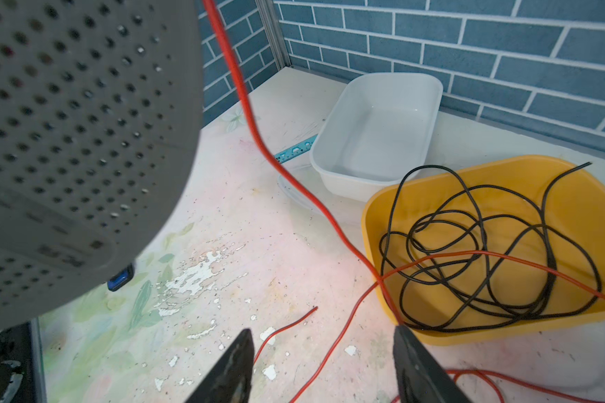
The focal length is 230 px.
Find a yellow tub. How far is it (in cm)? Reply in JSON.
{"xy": [576, 210], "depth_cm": 25.6}
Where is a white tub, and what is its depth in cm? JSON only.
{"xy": [378, 131], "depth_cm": 44.3}
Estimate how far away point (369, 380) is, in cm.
24.2
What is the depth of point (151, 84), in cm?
10.5
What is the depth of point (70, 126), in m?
0.10
